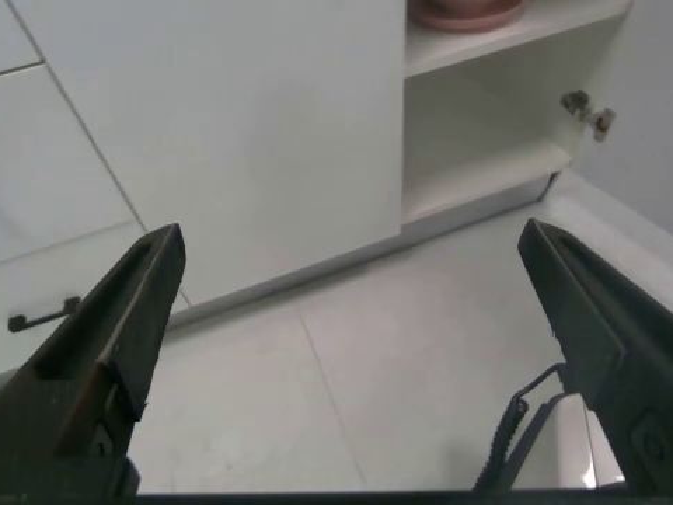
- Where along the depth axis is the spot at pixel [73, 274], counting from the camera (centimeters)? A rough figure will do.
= 61
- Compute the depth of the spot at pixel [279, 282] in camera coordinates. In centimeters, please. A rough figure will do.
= 85
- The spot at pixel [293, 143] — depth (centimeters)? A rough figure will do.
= 59
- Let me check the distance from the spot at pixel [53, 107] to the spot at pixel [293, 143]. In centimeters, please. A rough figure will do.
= 27
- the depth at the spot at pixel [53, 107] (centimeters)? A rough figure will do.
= 46
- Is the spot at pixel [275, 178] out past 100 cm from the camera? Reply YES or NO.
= NO
